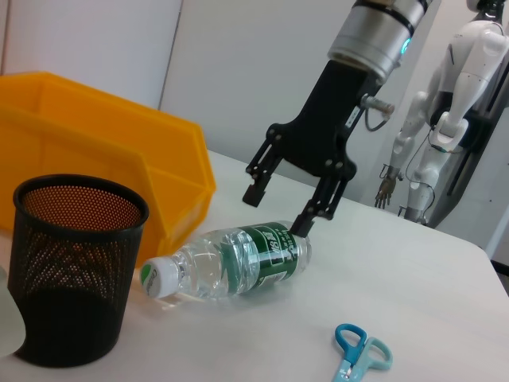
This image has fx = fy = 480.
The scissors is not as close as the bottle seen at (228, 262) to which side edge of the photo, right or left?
Left
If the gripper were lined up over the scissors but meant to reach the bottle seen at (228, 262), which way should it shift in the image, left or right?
Left
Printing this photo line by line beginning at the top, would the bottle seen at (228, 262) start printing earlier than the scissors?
Yes
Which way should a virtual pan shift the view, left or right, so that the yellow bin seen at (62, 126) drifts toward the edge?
Right
